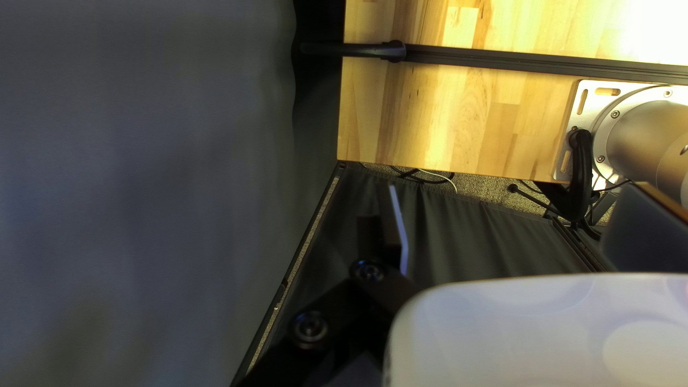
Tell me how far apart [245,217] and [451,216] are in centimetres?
72.0

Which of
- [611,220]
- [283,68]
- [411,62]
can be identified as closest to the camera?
[611,220]

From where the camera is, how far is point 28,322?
24.1 cm

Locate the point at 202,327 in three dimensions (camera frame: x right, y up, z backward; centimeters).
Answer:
(-16.8, -15.9, -45.6)

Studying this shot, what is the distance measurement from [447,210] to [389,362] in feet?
3.56

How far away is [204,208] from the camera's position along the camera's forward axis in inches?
16.73

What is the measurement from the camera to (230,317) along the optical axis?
0.52 meters

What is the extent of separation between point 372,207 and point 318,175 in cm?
17.7

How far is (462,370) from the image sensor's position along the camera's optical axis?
64 mm

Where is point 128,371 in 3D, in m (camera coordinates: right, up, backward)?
(-0.189, -0.156, -0.337)

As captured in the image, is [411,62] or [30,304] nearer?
[30,304]

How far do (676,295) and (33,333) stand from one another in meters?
0.32

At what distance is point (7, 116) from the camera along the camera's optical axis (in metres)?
0.21

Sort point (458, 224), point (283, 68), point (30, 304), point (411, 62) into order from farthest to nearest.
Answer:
point (458, 224), point (283, 68), point (411, 62), point (30, 304)

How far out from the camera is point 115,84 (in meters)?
0.28

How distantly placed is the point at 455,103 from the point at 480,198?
2.534ft

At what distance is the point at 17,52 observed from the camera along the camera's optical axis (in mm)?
214

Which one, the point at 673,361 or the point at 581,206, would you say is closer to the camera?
the point at 673,361

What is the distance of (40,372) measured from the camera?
0.25 meters

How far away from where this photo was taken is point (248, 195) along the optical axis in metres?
0.53

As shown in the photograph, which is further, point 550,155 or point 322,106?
point 322,106

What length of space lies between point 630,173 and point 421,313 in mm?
478

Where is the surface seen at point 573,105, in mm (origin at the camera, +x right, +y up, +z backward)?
(277, 106, -467)
